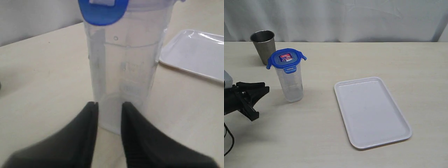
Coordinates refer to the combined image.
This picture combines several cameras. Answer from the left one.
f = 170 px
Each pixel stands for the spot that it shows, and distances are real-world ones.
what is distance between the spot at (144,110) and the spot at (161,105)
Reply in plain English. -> Around 2.8 centimeters, point to point.
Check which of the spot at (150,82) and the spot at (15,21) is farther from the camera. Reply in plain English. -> The more distant is the spot at (15,21).
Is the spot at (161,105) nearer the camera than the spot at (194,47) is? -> yes
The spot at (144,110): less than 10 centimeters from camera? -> no
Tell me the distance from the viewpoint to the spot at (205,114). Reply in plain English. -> I'd say 23.8 centimeters.
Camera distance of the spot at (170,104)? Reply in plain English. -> I'd estimate 25.2 centimeters.
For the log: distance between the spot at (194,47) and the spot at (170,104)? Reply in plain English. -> About 21.0 centimeters, straight-line.
